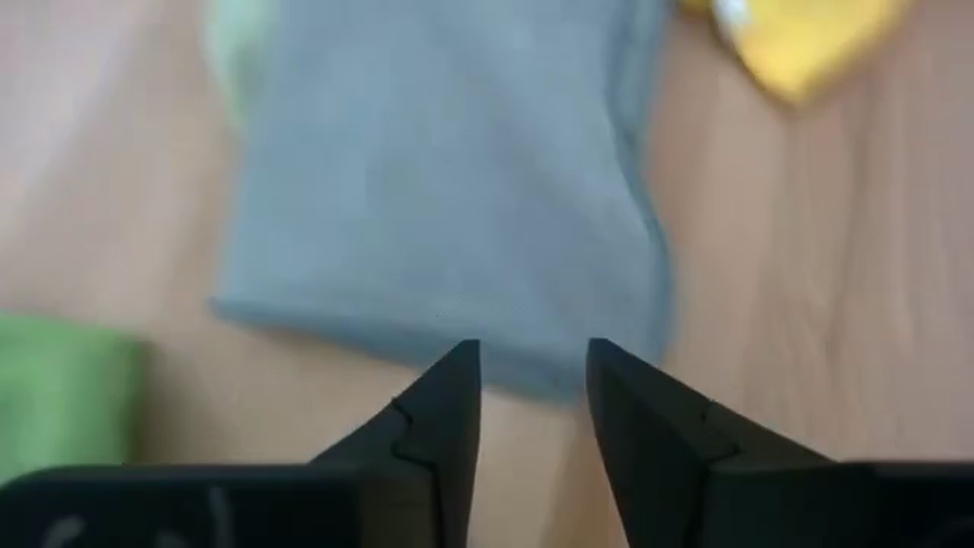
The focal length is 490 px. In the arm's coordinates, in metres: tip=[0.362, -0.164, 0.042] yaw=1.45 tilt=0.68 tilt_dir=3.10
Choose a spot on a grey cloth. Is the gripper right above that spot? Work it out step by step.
Grey cloth: pixel (445, 221)
Spot straight below the gripper: (534, 388)
Gap right in the picture ~ -0.030 m
Gap up in the picture ~ 0.059 m
Picture right, in the arm's axes = (cos(yaw), sin(yaw)) = (cos(1.45), sin(1.45)) = (0.121, 0.993)
Picture up, in the arm's axes = (-sin(yaw), cos(yaw)) = (-0.993, 0.121)
Move = gap right * picture right + gap up * picture up = -0.030 * (0.121, 0.993) + 0.059 * (-0.993, 0.121) = (-0.062, -0.023) m
Goal = tip + move = (0.362, -0.164) + (-0.062, -0.023) = (0.300, -0.187) m
Distance to move = sqrt((-0.062)**2 + (-0.023)**2) = 0.066 m
Lined up (within 0.02 m)? 0.066 >= 0.02, so no
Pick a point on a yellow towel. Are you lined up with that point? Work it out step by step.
Yellow towel: pixel (799, 38)
Spot straight below the gripper: (534, 388)
Gap right in the picture ~ 0.097 m
Gap up in the picture ~ 0.117 m
Picture right, in the arm's axes = (cos(yaw), sin(yaw)) = (cos(1.45), sin(1.45)) = (0.121, 0.993)
Picture up, in the arm's axes = (-sin(yaw), cos(yaw)) = (-0.993, 0.121)
Move = gap right * picture right + gap up * picture up = 0.097 * (0.121, 0.993) + 0.117 * (-0.993, 0.121) = (-0.104, 0.110) m
Goal = tip + move = (0.362, -0.164) + (-0.104, 0.110) = (0.258, -0.054) m
Distance to move = sqrt((-0.104)**2 + 0.110**2) = 0.151 m
Lined up (within 0.02 m)? 0.151 >= 0.02, so no
